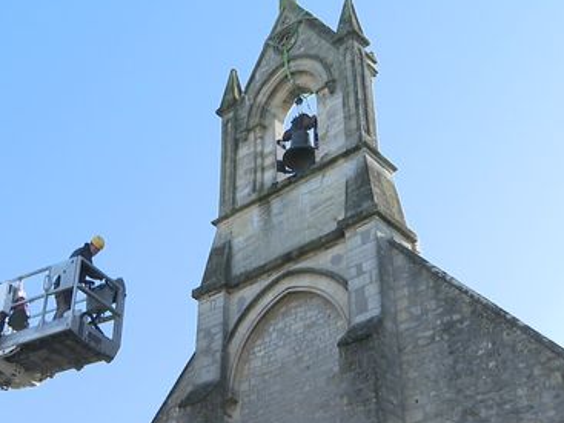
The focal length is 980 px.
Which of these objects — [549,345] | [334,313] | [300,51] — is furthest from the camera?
[300,51]

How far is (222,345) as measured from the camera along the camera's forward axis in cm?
1702

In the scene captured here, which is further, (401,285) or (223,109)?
(223,109)

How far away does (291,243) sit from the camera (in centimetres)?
1711

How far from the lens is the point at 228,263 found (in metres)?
18.0

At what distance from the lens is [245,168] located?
1913cm

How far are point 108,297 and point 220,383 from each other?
8.87 ft

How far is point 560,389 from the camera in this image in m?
12.7

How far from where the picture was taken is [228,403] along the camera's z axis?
648 inches

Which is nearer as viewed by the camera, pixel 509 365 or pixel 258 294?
pixel 509 365

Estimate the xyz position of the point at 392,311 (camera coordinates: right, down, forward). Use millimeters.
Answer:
(1693, 1530, 15010)

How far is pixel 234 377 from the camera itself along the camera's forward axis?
16.7 meters

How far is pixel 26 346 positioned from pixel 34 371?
709 mm

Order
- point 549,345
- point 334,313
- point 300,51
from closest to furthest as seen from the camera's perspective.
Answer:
point 549,345 → point 334,313 → point 300,51

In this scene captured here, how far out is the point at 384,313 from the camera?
14.8 meters

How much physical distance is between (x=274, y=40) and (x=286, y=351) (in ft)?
23.0

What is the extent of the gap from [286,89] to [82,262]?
6.42 metres

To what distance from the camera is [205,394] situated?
53.8 ft

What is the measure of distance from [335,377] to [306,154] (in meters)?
4.81

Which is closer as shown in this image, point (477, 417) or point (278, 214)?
point (477, 417)

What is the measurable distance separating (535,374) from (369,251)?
355 cm

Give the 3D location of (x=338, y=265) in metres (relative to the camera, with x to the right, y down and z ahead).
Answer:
(0.93, 0.88, 16.06)

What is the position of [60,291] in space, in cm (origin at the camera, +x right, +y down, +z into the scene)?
(-333, 120, 1463)
